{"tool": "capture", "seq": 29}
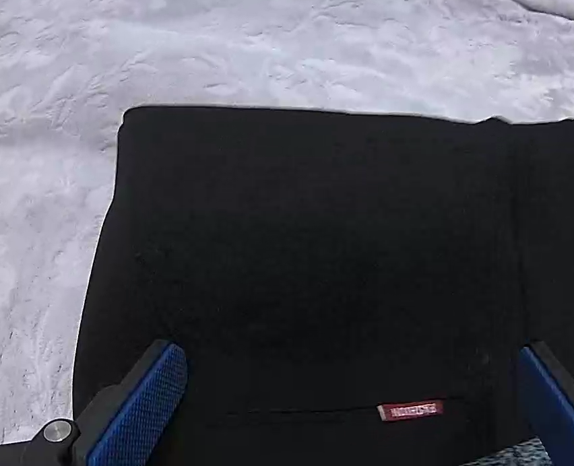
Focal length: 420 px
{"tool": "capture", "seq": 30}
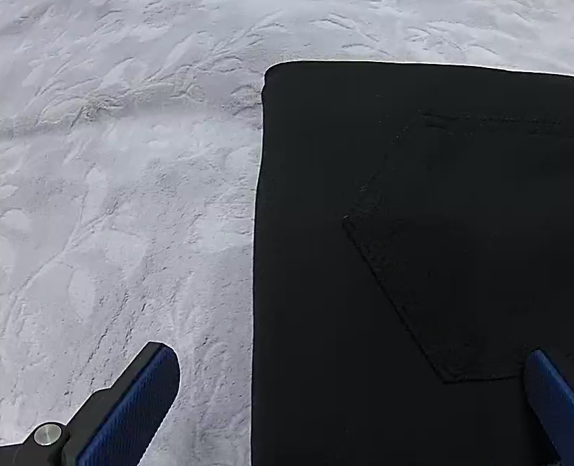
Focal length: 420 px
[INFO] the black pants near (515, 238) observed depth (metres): 0.122
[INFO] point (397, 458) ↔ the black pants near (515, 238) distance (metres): 0.079
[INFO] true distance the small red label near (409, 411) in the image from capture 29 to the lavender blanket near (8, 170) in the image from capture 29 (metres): 0.256
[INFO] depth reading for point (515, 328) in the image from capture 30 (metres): 0.107
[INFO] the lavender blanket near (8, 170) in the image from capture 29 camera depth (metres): 0.219
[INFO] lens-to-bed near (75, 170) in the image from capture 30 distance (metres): 0.234
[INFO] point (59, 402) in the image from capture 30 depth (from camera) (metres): 0.164
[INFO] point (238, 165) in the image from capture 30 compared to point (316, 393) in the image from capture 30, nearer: point (316, 393) in the image from capture 30
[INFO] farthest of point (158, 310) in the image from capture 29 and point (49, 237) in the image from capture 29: point (49, 237) in the image from capture 29
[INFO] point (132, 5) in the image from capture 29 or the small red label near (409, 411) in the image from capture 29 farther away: point (132, 5) in the image from capture 29
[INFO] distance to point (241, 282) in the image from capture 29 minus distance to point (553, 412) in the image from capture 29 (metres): 0.069
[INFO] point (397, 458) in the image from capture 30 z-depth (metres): 0.096
